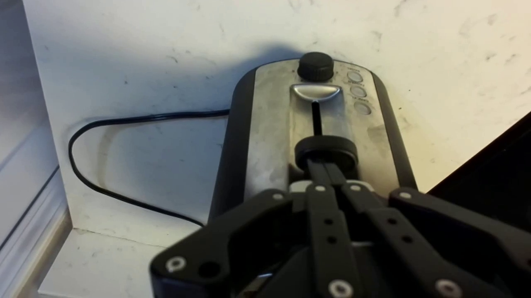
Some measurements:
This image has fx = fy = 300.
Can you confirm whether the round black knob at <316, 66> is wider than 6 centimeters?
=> No.
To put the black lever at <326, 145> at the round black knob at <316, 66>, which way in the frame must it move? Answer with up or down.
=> up
